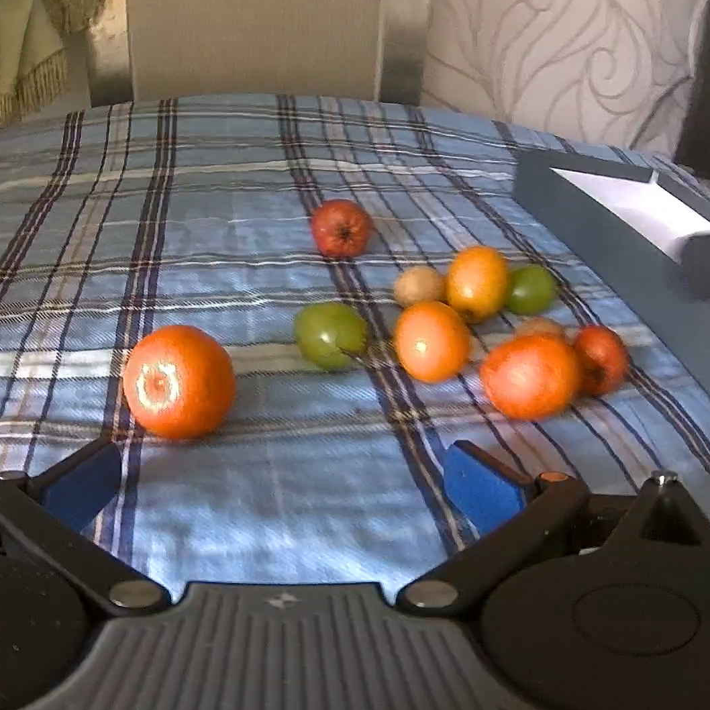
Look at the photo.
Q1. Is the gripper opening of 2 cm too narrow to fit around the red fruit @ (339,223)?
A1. yes

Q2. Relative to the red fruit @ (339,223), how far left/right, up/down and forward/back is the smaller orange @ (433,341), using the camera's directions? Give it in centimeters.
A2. right: 2.8 cm, then down: 6.1 cm, then back: 7.3 cm

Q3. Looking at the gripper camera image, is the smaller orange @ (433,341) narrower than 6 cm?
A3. yes

